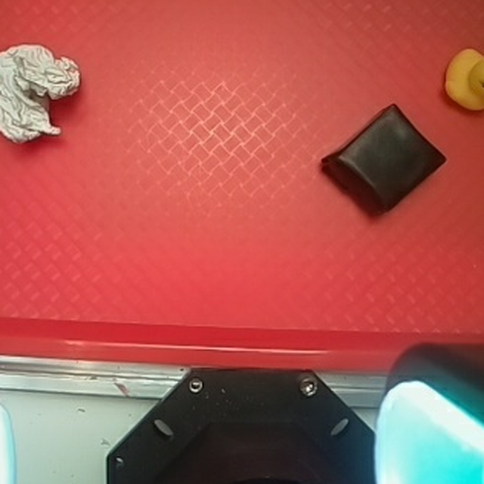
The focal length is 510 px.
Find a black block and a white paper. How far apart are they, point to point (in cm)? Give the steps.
Black block: at (382, 158), depth ≈ 27.3 cm
White paper: at (31, 92), depth ≈ 27.7 cm
Offset in the image plane ≈ 19.5 cm
Depth offset = 27.7 − 27.3 = 0.4 cm
Distance = √(offset in the image plane² + depth offset²) = √(19.5² + 0.4²) = 19.5 cm
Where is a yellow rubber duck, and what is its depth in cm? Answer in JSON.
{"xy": [477, 78], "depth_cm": 27.6}
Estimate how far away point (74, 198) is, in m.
0.291
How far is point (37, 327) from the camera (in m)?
0.283
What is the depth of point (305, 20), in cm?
29.7
